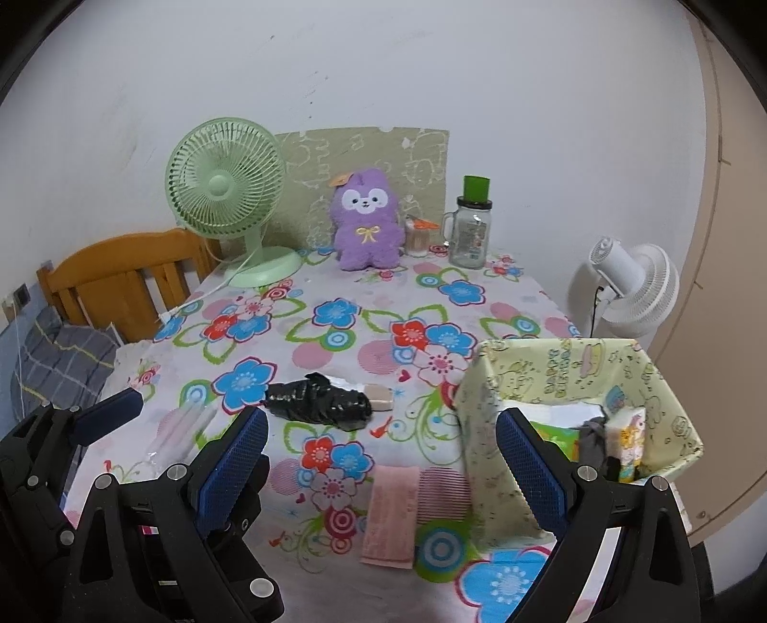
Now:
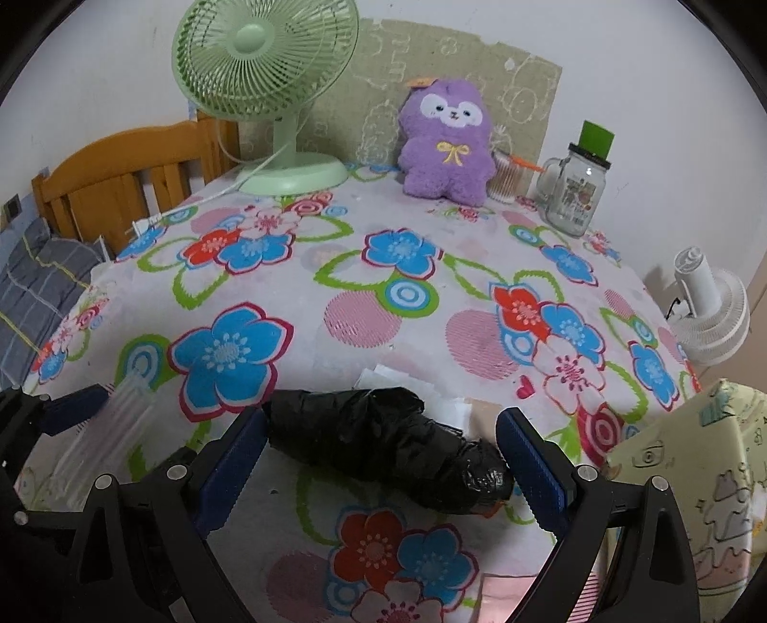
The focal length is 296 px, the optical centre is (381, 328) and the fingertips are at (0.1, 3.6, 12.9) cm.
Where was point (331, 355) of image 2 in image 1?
[296, 375]
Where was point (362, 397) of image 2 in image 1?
[304, 381]
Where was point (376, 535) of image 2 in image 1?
[320, 447]
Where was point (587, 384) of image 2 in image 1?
[453, 368]
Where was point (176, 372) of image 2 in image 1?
[218, 395]
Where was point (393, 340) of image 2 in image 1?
[328, 363]
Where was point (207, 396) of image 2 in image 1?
[236, 402]
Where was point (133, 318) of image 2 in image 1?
[182, 373]
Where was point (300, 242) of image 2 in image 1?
[275, 318]
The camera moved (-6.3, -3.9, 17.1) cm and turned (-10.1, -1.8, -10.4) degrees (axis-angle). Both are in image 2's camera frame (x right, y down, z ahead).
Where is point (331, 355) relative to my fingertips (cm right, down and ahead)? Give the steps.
In image 1: (296, 375)
Lens distortion: small
With the camera's turn undone = (296, 375) rotated by (10.1, 1.8, 10.4) degrees = (304, 308)
Disparity in y = 308 - 355 = -47 px
Pixels from centre = 308 - 328 = -20 px
Depth = (focal length × move down - pixels from centre × move ahead) / disparity = (296 × (-3.9) - (-20) × 17.1) / (-47) = (-1154.4 - (-342)) / (-47) = -812.4 / (-47) = 17.3 cm
Right of the camera = (x - centre x) × depth / focal length = (331 - 381) × 17.3 / 296 = -2.9 cm
Down from the camera = (y - centre y) × depth / focal length = (355 - 328) × 17.3 / 296 = 1.6 cm
From the fingertips = (right, down, depth) - fingertips = (-2.9, 1.6, 17.3) - (0.1, 3.6, 12.9) = (-3.0, -2.0, 4.4) cm
Between the fingers? no
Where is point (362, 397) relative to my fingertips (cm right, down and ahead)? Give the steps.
In image 1: (304, 381)
Lens distortion: small
With the camera's turn undone = (304, 381) rotated by (10.1, 1.8, 10.4) degrees = (311, 315)
Disparity in y = 315 - 397 = -82 px
Pixels from centre = 315 - 328 = -13 px
Depth = (focal length × move down - pixels from centre × move ahead) / disparity = (296 × (-3.9) - (-13) × 17.1) / (-82) = (-1154.4 - (-222.3)) / (-82) = -932.1 / (-82) = 11.4 cm
Right of the camera = (x - centre x) × depth / focal length = (362 - 381) × 11.4 / 296 = -0.7 cm
Down from the camera = (y - centre y) × depth / focal length = (397 - 328) × 11.4 / 296 = 2.7 cm
From the fingertips = (right, down, depth) - fingertips = (-0.7, 2.7, 11.4) - (0.1, 3.6, 12.9) = (-0.8, -0.9, -1.5) cm
Between the fingers? maybe
